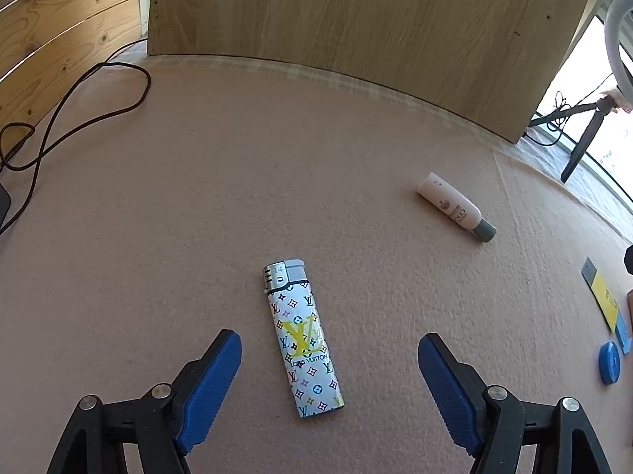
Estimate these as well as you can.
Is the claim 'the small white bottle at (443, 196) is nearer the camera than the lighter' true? no
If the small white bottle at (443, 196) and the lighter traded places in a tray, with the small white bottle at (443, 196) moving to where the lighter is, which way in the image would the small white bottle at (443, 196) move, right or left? left
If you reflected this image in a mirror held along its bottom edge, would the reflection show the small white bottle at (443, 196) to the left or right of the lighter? right
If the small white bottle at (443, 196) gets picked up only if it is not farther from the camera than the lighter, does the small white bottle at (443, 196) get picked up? no
